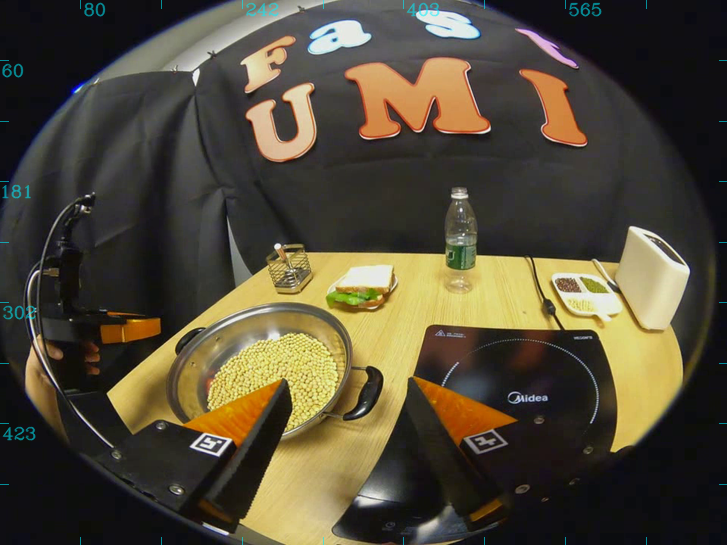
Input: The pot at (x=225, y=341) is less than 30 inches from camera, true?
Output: yes
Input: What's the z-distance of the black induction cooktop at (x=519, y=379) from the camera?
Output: About 7.9 inches.
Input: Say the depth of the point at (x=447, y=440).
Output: Maybe 2.8 inches.
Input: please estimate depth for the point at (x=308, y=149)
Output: About 24.4 inches from the camera.
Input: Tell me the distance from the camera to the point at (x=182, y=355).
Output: About 9.9 inches from the camera.
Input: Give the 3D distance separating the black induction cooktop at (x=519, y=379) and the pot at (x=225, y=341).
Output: Looks like 15.9 inches.
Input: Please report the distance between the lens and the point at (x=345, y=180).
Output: Close to 26.6 inches.
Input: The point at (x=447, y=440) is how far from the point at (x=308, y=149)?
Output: It comes to 30.1 inches.
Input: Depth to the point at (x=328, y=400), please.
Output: Around 9.4 inches.
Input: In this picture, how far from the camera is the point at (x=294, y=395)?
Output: The camera is 9.8 inches from the point at (x=294, y=395).
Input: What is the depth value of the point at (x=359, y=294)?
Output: Its depth is about 17.7 inches.
